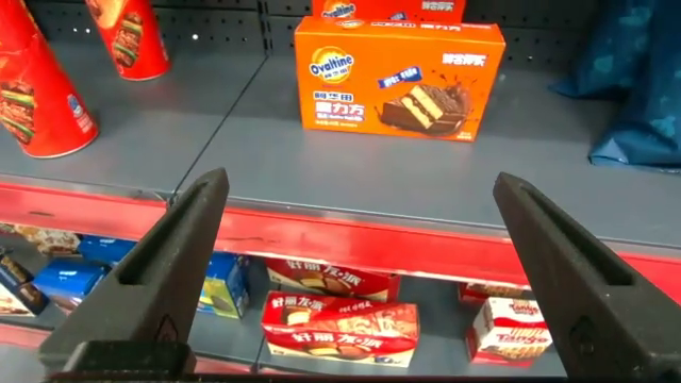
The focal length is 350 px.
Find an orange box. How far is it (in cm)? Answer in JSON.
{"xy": [396, 76], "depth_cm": 33.2}
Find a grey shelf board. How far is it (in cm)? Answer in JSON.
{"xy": [160, 115], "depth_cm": 39.0}
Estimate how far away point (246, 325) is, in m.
0.64
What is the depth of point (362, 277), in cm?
57.1
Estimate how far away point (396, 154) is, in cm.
35.1
